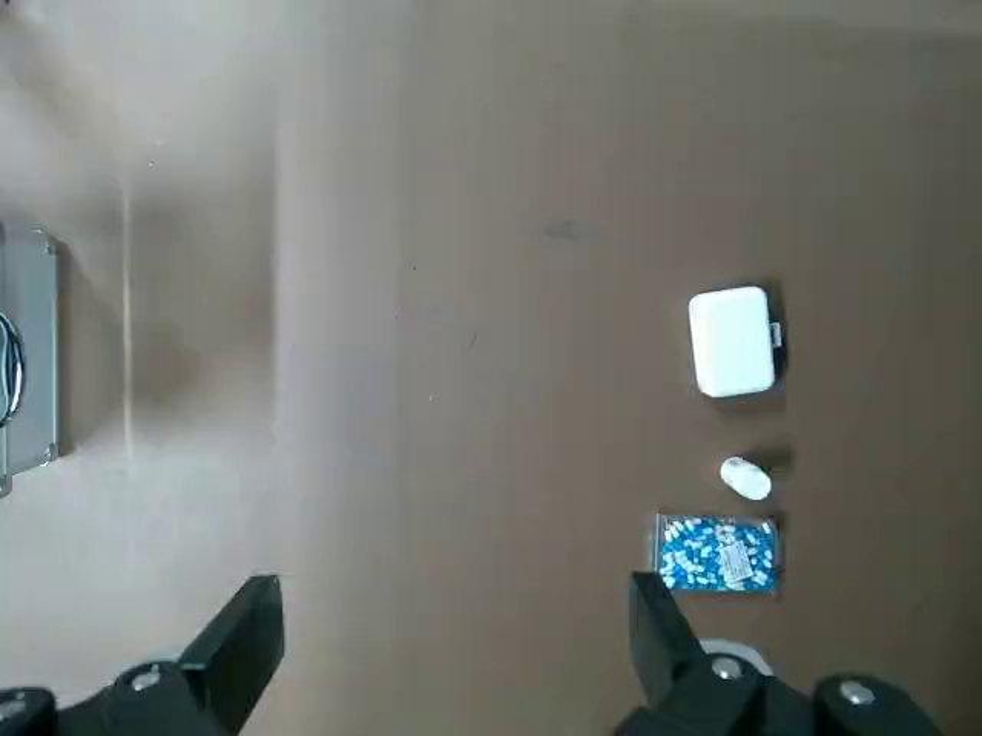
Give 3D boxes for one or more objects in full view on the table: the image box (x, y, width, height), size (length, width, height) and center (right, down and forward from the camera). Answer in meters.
1. white square box: [689, 287, 87, 110], [0.108, 0.078, 0.032], [0.248, -0.027, 0.619] m
2. small white oval object: [720, 457, 52, 43], [0.034, 0.032, 0.053], [0.264, 0.114, 0.620] m

